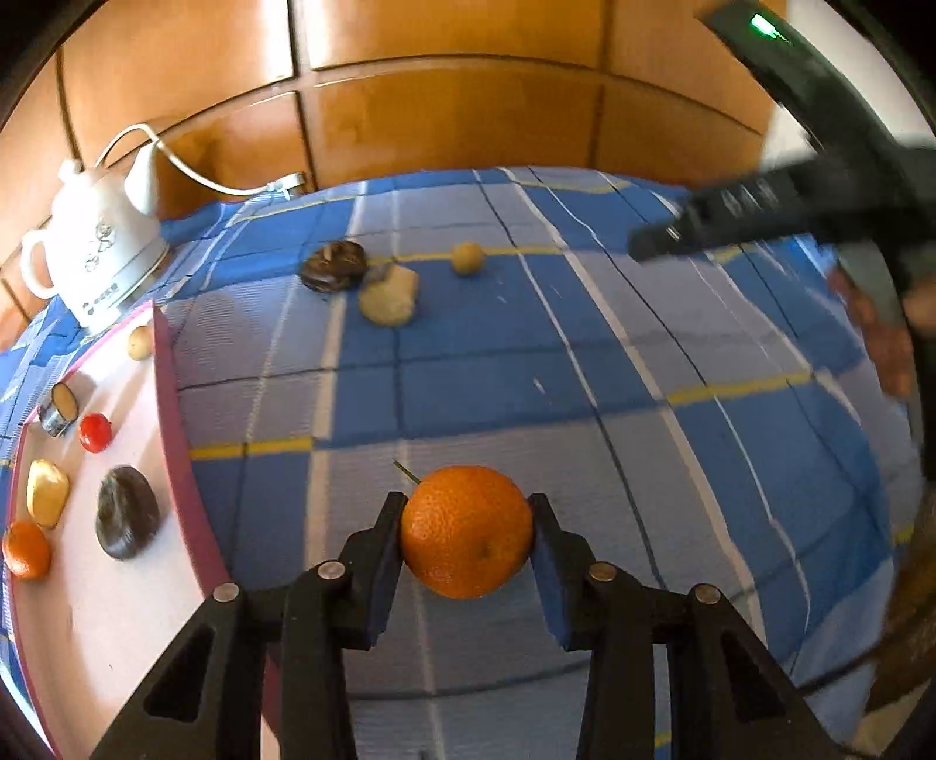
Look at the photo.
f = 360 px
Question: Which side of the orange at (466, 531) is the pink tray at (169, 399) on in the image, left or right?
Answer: Left

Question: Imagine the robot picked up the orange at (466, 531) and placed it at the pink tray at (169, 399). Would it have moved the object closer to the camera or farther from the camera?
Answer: Farther

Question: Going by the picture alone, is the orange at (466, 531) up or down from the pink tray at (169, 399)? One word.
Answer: Down

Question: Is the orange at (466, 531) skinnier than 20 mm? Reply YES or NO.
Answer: NO

